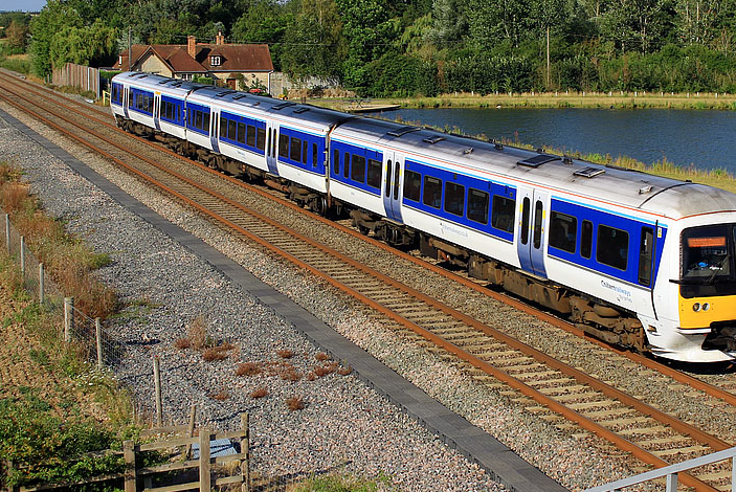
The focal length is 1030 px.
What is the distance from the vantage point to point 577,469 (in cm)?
1180

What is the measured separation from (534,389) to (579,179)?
422cm

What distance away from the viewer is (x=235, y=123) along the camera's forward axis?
3420cm

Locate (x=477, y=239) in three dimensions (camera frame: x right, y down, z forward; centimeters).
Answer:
(211, -13, 1961)

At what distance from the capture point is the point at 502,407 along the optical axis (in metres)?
13.9

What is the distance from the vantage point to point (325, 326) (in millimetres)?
18193

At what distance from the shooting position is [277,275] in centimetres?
2192

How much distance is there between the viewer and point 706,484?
11.2 m

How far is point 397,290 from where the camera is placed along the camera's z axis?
2043 cm

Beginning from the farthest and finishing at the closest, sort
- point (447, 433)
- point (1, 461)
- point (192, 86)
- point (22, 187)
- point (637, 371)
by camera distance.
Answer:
point (192, 86), point (22, 187), point (637, 371), point (447, 433), point (1, 461)

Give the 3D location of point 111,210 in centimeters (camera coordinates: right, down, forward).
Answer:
(-722, -99, 3007)

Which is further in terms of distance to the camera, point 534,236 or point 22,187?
point 22,187

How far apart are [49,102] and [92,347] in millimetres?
54608

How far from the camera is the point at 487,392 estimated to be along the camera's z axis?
14.5 m

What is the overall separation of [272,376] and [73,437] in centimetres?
482

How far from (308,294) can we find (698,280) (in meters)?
8.43

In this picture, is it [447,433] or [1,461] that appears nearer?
[1,461]

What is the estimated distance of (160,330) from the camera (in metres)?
18.4

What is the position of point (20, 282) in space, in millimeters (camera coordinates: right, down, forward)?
(-7223, 760, 22361)

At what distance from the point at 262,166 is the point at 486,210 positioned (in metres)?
14.0

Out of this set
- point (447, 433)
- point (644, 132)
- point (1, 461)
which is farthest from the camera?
point (644, 132)

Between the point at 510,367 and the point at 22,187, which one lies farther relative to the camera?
the point at 22,187

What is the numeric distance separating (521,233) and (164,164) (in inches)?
922
